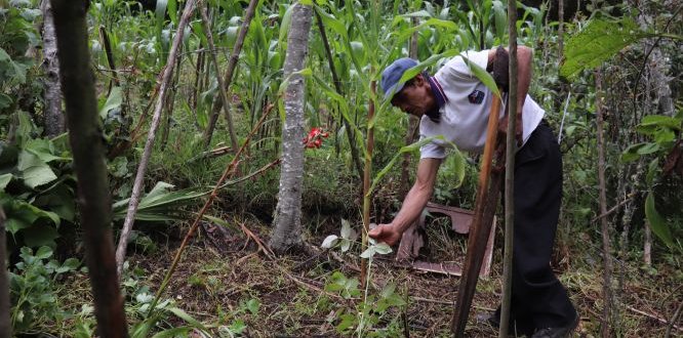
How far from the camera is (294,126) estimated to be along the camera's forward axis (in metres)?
3.06

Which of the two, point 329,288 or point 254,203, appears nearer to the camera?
point 329,288

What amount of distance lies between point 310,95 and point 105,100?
1.43m

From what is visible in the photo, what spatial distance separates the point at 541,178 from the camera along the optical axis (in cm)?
285

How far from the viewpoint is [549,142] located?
286 cm

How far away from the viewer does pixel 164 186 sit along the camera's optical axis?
3094 mm

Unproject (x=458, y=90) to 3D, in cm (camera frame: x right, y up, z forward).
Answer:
(52, 35, 288)

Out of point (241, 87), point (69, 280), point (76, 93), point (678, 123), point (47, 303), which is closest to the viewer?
point (76, 93)

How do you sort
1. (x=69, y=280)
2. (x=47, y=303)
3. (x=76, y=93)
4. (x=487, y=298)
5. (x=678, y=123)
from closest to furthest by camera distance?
(x=76, y=93)
(x=678, y=123)
(x=47, y=303)
(x=69, y=280)
(x=487, y=298)

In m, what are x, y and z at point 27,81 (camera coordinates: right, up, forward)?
(-1.38, 0.38, 2.82)

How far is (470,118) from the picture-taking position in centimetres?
289

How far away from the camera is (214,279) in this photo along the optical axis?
9.55ft

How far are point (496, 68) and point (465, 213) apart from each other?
189 cm

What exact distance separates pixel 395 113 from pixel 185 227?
1675mm

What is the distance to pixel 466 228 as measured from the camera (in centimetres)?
387

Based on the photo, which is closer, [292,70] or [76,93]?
[76,93]

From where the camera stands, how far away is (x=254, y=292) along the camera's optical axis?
2.93 metres

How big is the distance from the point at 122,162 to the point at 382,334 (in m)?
1.44

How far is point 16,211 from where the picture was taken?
8.14 ft

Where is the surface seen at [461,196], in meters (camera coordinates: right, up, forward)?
(0.77, -0.17, 4.12)

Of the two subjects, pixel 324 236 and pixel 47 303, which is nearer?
pixel 47 303

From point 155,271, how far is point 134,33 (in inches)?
108

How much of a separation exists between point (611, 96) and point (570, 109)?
1.35 meters
